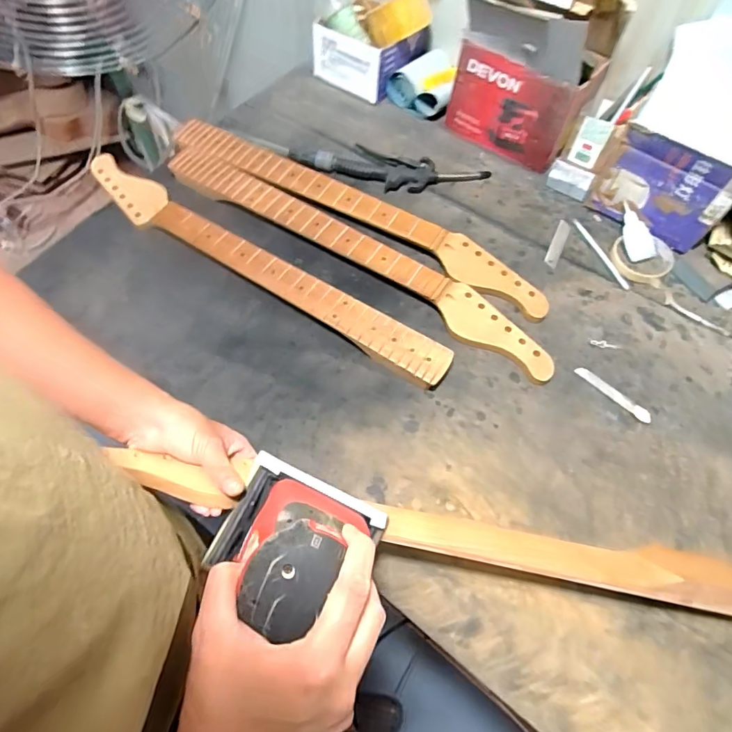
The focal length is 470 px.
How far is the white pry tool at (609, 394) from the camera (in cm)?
60.7
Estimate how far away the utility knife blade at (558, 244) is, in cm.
72.4
